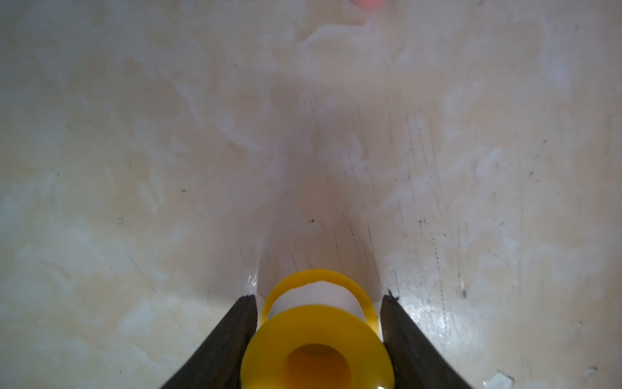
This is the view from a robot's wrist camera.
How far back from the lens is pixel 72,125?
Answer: 9.8 centimetres
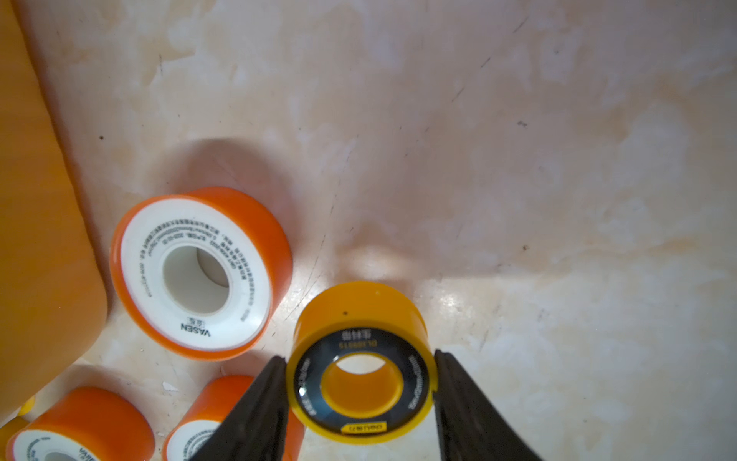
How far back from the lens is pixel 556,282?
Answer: 11.9 centimetres
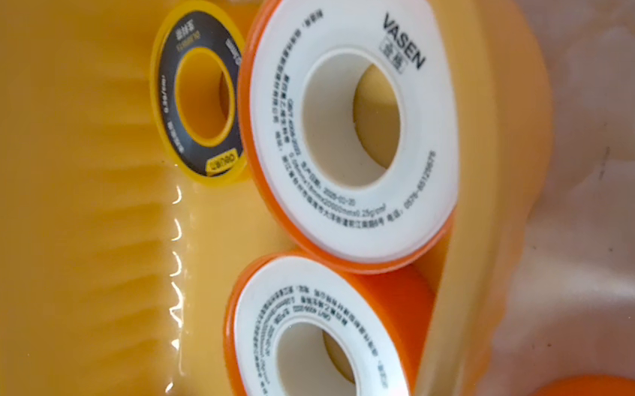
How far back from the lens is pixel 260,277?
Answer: 16.3 centimetres
